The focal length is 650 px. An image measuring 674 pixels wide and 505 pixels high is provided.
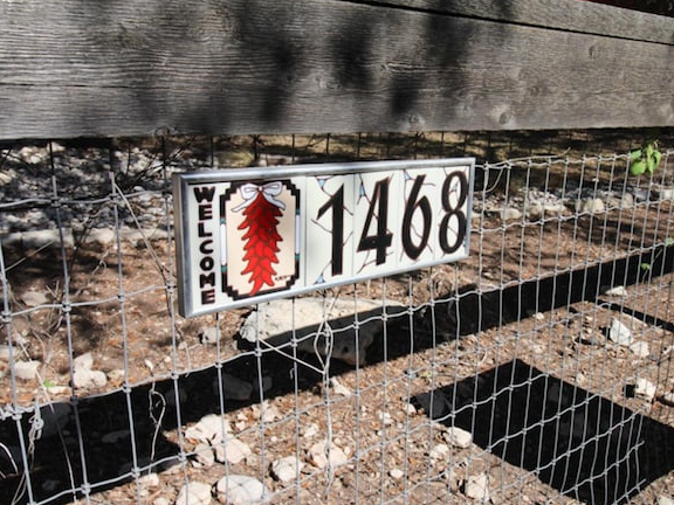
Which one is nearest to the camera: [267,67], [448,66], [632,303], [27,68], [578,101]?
[27,68]

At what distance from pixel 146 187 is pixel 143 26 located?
16.9 feet

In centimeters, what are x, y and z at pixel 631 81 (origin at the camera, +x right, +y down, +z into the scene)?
(100, -58, 218)

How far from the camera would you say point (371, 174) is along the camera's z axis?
1.64m

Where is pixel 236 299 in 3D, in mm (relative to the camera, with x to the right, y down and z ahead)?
(-222, 105, 1439)

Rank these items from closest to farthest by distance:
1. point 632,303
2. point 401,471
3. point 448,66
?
point 448,66
point 401,471
point 632,303

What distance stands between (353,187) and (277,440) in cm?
174

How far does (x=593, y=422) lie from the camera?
3.32 m

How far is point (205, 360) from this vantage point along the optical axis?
345 cm

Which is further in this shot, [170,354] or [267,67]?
[170,354]

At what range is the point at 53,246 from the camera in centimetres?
478

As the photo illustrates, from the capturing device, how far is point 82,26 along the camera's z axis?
1112 mm

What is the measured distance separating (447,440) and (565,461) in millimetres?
569

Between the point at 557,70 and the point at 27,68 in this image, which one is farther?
the point at 557,70

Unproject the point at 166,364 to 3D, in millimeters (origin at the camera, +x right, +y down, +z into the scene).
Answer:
(-898, 590, 3426)

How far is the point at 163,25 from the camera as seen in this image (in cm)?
120

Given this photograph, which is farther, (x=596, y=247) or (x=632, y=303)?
(x=596, y=247)

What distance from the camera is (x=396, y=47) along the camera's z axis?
1.58m

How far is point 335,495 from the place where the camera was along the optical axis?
2693 millimetres

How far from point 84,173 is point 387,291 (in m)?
3.25

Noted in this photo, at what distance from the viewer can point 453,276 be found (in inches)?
187

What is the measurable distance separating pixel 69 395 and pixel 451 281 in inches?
106

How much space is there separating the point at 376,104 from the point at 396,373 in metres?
2.27
